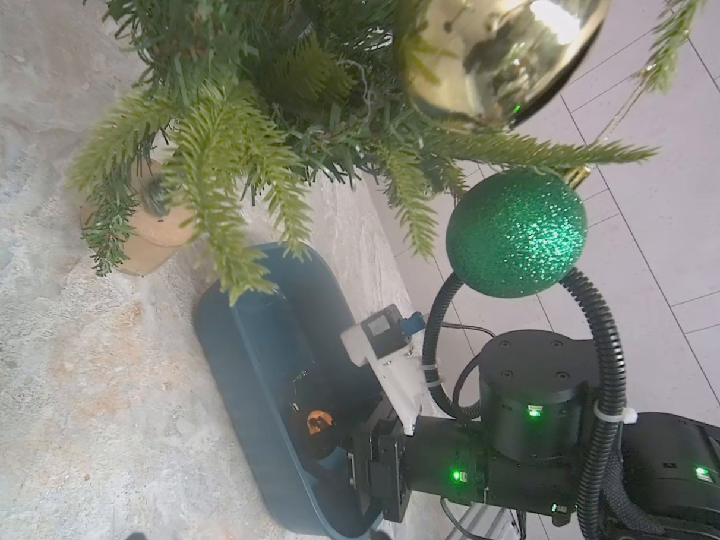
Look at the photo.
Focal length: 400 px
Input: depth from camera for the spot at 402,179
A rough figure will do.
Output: 19 centimeters.
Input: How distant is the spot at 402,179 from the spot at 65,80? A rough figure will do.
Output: 32 centimeters.
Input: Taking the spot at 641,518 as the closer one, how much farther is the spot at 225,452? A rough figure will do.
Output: 4 centimeters.
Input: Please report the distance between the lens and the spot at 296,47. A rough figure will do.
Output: 18 centimeters.
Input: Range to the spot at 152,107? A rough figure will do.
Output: 13 centimeters.
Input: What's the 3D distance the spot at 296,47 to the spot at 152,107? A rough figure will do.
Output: 7 centimeters.
